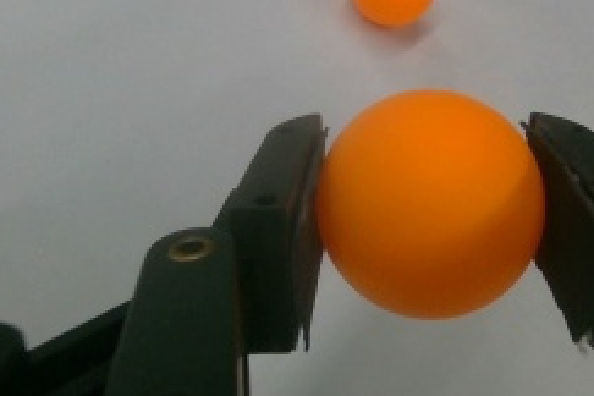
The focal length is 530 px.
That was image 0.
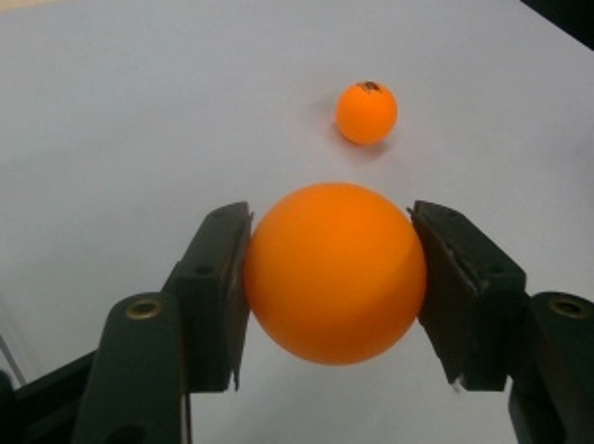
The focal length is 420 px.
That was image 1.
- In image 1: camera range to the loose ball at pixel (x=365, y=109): 26 centimetres
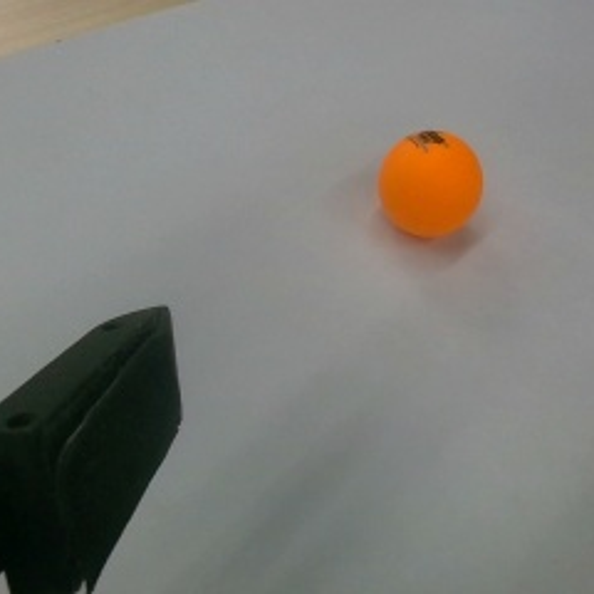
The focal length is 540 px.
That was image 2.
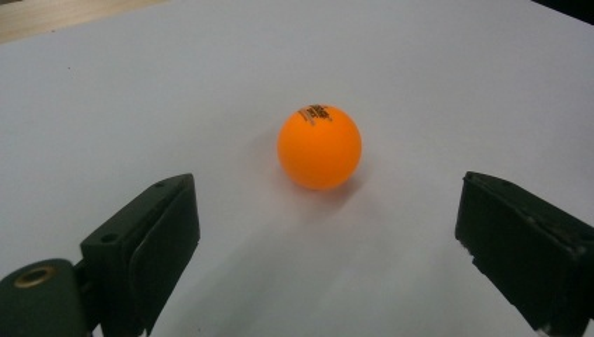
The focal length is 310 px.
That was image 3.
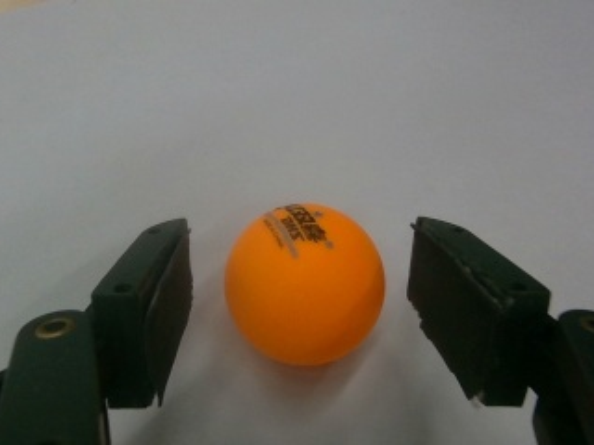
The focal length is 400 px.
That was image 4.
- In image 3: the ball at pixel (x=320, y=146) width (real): 4 centimetres
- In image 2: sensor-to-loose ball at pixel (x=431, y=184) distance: 19 centimetres
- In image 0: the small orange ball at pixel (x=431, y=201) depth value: 7 centimetres
